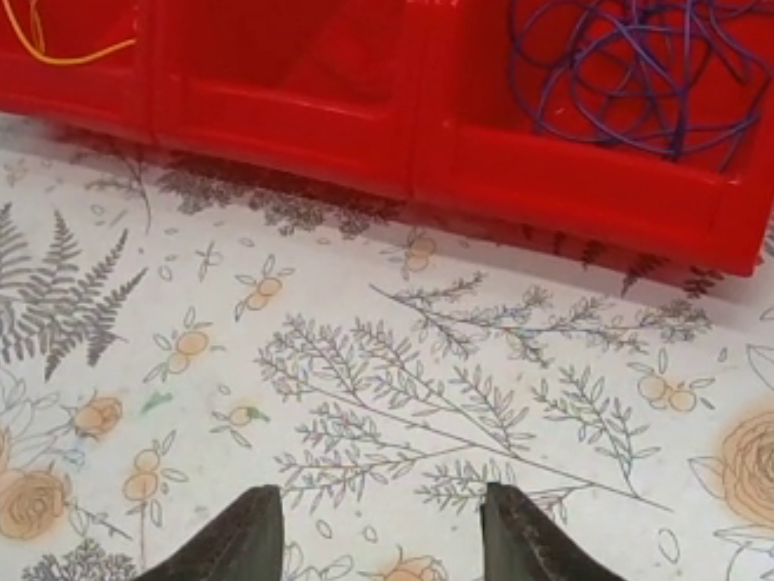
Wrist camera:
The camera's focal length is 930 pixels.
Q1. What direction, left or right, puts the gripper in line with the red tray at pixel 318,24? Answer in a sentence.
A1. Relative to the gripper, the red tray at pixel 318,24 is on the left.

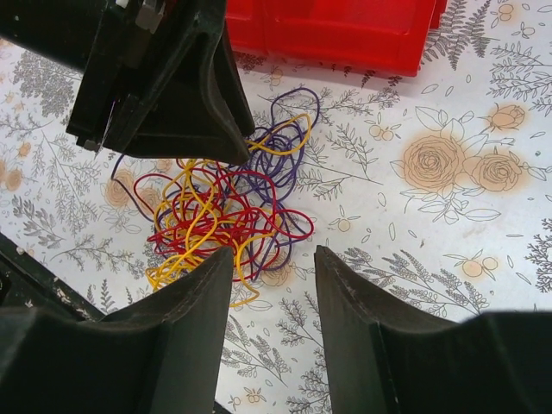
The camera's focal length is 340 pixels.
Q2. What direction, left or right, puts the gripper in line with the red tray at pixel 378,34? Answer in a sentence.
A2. Relative to the gripper, the red tray at pixel 378,34 is on the right.

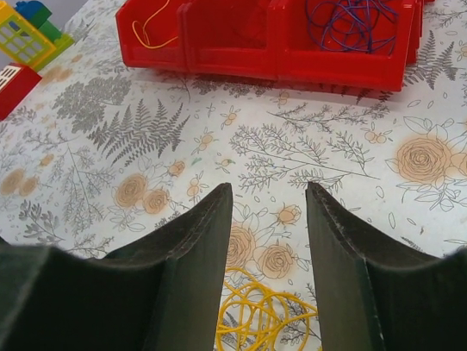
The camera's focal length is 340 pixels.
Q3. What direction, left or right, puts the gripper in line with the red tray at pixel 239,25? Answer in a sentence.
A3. Relative to the gripper, the red tray at pixel 239,25 is on the left.

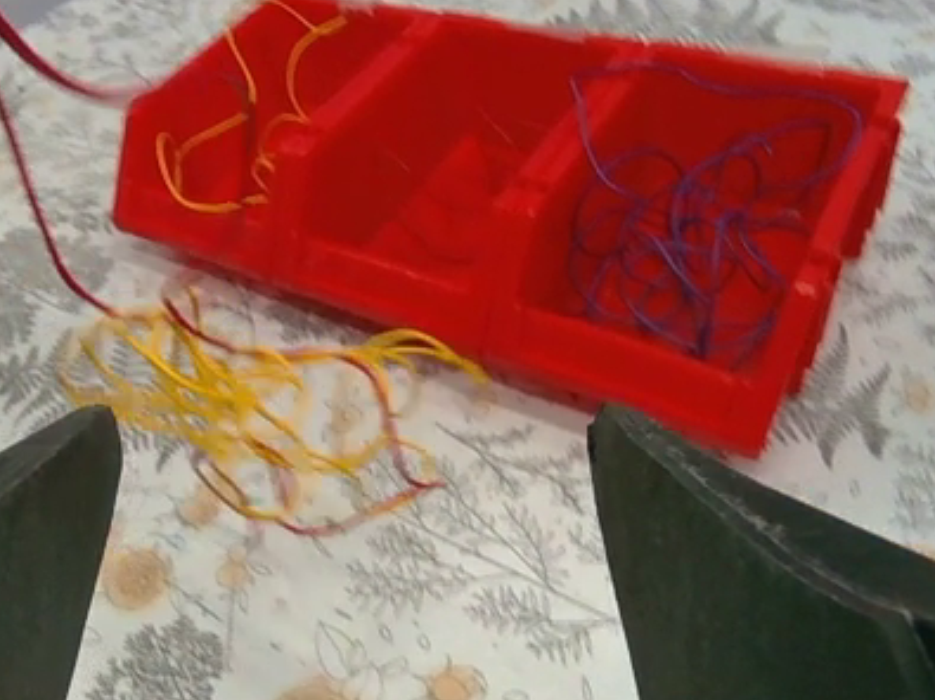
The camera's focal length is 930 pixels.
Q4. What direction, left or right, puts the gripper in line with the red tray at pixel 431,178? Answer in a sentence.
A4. Relative to the gripper, the red tray at pixel 431,178 is on the right.

